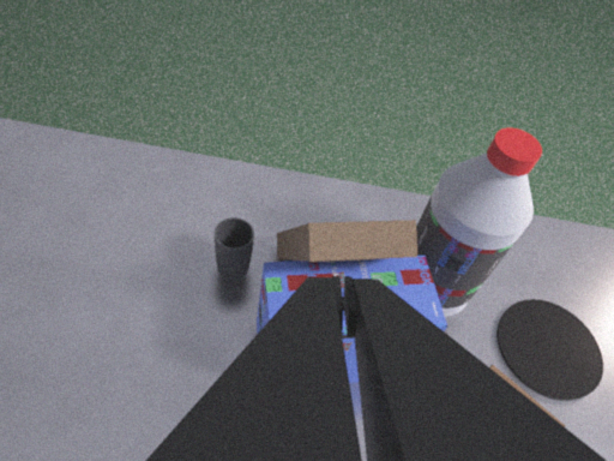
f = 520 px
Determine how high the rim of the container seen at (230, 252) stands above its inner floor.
About 3.9 cm.
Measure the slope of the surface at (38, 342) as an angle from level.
About 0 deg.
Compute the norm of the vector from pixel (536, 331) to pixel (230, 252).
About 26.2 cm.
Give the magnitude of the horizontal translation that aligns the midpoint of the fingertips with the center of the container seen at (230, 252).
About 17.5 cm.
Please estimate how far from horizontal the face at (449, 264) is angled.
About 90 deg.
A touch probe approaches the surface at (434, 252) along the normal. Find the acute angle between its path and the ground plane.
About 0 deg.
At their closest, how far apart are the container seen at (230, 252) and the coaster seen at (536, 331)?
About 21.3 cm.
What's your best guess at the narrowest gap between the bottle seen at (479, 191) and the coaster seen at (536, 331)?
About 2.9 cm.
